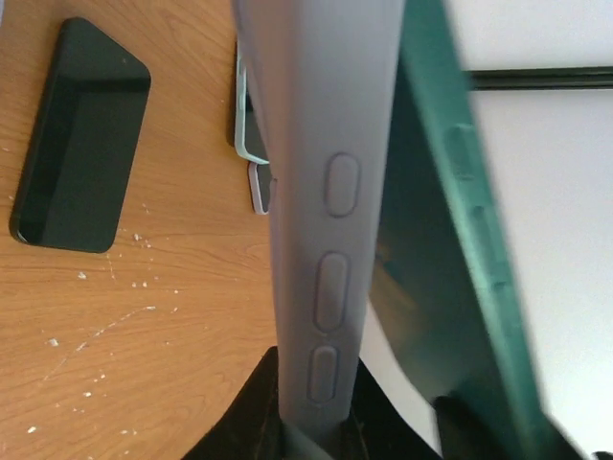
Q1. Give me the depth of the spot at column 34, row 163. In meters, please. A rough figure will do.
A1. 0.22 m.

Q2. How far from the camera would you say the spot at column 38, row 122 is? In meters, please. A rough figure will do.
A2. 0.22 m.

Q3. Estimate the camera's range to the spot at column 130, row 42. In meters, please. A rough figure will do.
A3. It's about 0.28 m away.

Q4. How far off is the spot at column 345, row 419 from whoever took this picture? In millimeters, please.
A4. Approximately 63 mm.

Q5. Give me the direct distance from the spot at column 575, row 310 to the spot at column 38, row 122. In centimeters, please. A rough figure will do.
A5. Just about 80 cm.

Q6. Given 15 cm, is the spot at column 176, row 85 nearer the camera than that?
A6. No

